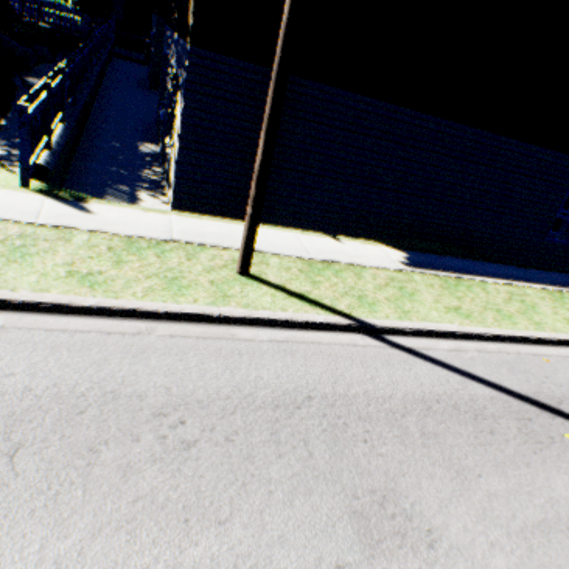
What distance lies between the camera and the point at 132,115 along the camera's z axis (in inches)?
841

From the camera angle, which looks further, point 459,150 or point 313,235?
point 459,150

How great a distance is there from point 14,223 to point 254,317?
3.47 meters

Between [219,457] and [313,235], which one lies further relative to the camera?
[313,235]

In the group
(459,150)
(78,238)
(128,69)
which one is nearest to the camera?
(78,238)

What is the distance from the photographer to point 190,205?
39.8 ft

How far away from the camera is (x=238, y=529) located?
3476 millimetres

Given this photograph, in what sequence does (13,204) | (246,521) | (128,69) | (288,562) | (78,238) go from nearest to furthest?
(288,562), (246,521), (78,238), (13,204), (128,69)

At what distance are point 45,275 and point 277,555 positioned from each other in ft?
13.8

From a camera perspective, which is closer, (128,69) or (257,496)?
(257,496)

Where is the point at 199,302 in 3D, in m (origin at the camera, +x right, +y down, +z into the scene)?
(-0.99, 0.25, 6.21)

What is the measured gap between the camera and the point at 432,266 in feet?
31.4

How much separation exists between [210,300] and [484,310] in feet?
15.2

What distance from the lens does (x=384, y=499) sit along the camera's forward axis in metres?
3.96

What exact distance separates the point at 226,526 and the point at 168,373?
6.11 ft

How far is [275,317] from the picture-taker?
20.6ft

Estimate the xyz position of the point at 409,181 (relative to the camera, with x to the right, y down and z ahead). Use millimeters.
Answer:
(3343, -2672, 13079)

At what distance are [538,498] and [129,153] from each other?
48.8 feet

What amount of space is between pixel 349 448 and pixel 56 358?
9.34 feet

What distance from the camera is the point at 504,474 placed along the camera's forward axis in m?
4.53

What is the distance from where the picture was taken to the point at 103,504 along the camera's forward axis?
11.5ft

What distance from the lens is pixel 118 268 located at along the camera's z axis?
6.57m

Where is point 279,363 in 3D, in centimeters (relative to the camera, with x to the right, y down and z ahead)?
(-4, 90, 556)
